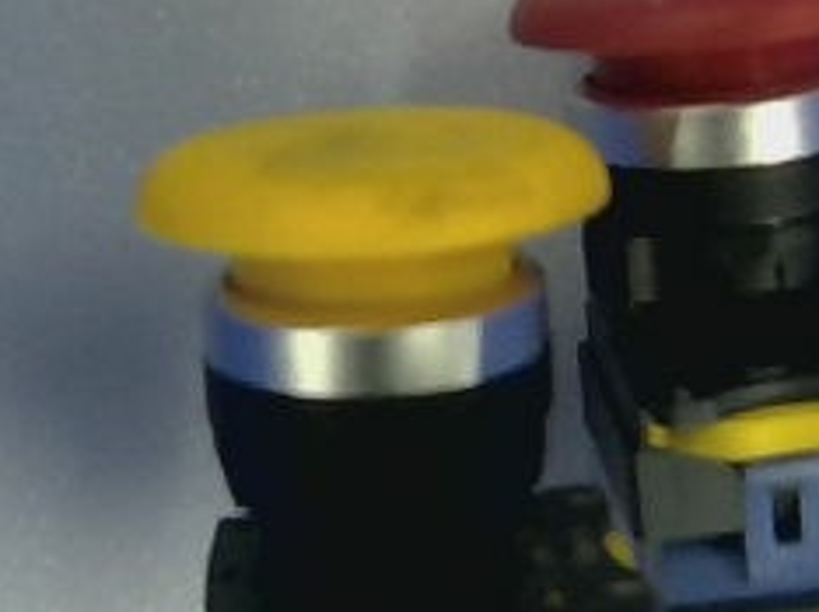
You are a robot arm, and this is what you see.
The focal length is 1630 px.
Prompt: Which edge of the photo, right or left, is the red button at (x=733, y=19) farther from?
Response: left

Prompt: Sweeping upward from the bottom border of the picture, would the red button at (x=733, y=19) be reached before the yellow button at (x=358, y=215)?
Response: no

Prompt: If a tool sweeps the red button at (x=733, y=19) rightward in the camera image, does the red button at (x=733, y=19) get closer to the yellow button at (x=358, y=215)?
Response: no

